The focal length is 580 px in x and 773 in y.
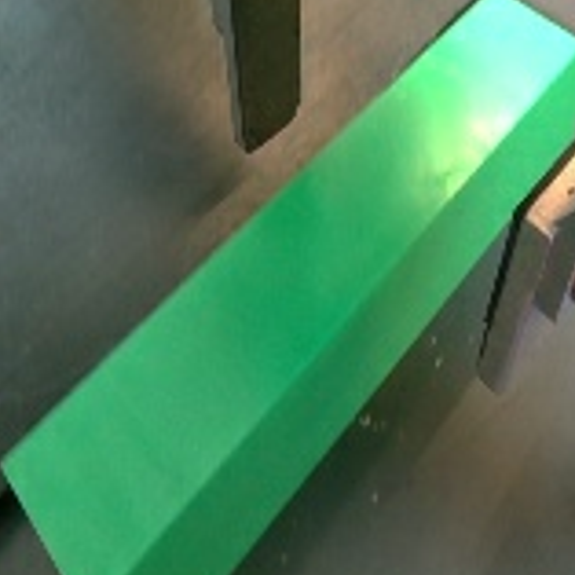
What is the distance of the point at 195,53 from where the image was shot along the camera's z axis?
192mm

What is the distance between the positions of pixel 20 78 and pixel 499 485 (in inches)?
6.19

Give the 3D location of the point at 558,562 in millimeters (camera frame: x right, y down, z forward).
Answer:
(69, 52, 137)

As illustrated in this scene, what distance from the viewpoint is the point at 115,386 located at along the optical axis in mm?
134

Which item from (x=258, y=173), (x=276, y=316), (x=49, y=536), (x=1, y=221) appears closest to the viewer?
(x=49, y=536)

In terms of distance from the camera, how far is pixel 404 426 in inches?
6.36

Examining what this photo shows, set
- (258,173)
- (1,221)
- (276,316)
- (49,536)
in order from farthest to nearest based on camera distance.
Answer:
(258,173) > (1,221) > (276,316) > (49,536)

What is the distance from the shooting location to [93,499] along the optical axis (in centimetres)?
12.1

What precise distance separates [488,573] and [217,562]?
6.8 centimetres

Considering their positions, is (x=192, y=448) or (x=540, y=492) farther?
(x=540, y=492)

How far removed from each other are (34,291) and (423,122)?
116 mm

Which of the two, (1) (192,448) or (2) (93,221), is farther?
(2) (93,221)

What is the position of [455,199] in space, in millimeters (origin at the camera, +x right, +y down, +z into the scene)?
(47, -18, 156)

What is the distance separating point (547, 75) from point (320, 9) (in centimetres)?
8.3

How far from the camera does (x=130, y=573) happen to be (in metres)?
0.113

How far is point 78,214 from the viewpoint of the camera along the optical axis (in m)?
0.172

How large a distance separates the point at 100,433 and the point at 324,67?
0.430ft

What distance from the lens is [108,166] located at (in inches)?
6.95

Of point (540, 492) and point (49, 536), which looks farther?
point (540, 492)

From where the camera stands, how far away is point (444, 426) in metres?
0.160

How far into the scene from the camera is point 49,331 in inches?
6.51

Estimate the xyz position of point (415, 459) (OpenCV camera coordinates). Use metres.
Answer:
(0.036, 0.036, 0.156)

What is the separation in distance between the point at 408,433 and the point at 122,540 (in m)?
0.081
